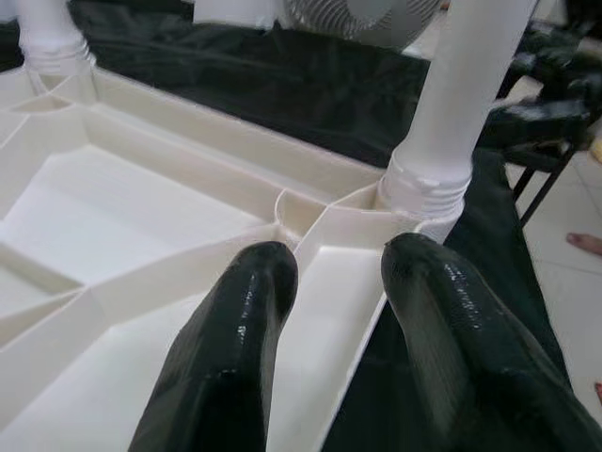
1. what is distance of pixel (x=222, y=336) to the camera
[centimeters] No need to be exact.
6
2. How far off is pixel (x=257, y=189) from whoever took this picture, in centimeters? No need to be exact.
25
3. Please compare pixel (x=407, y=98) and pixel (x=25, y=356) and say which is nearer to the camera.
pixel (x=25, y=356)
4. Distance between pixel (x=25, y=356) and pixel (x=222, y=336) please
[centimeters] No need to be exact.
15
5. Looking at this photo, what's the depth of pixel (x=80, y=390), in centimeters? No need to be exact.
16
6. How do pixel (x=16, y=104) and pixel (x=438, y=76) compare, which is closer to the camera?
pixel (x=438, y=76)
